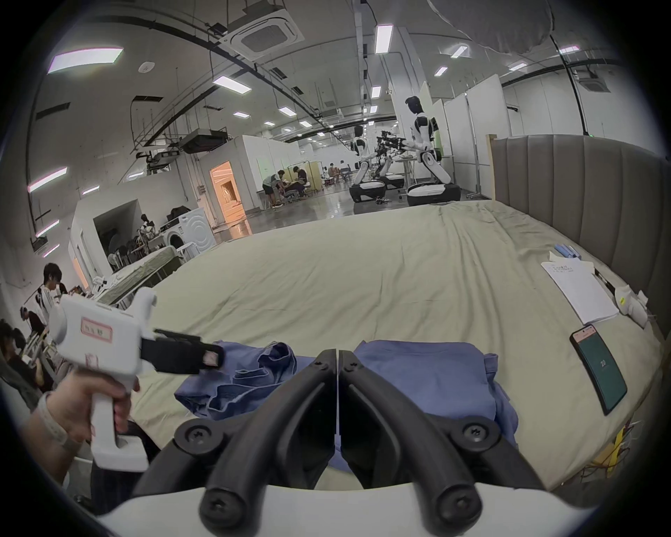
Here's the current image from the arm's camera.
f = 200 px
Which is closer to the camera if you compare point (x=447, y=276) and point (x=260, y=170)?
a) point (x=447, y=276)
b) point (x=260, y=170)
a)
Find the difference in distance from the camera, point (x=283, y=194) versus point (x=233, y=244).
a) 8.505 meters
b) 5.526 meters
b)
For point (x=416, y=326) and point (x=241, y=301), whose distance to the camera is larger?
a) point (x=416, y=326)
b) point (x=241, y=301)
b)
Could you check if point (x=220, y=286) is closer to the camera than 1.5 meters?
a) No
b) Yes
b)
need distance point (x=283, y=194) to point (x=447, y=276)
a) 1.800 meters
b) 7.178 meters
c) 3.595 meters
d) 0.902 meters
b)
